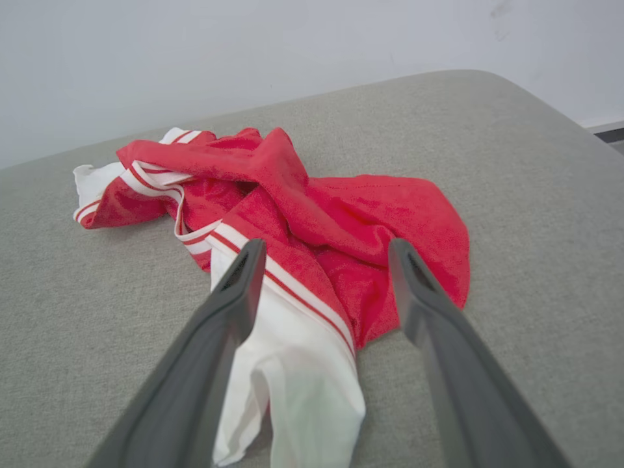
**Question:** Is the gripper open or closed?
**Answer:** The gripper is open.

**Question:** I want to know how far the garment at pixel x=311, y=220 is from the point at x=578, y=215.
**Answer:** about 20.3 cm

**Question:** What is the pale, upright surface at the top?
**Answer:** It is a wall.

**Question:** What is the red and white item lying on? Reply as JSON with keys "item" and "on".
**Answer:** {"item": "red and white item", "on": "grey table"}

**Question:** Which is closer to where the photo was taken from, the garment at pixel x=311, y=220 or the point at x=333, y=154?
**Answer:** the garment at pixel x=311, y=220

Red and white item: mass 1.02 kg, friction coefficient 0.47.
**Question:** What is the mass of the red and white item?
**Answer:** Its mass is 1.02 kg.

